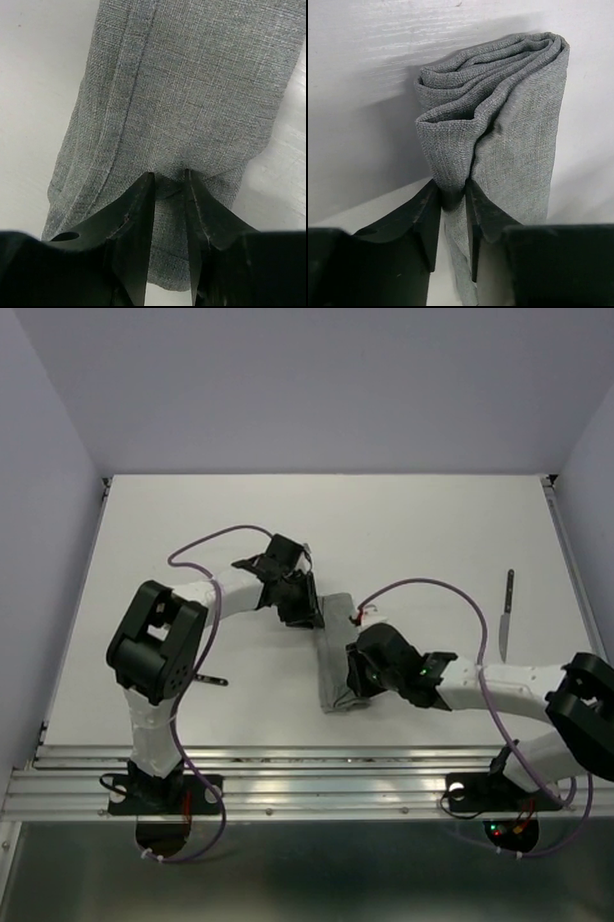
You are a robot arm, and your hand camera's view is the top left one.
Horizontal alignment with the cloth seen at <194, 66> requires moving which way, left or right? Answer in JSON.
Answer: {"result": "right"}
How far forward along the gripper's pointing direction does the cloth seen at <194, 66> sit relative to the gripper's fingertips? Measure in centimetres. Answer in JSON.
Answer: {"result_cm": 3.3}
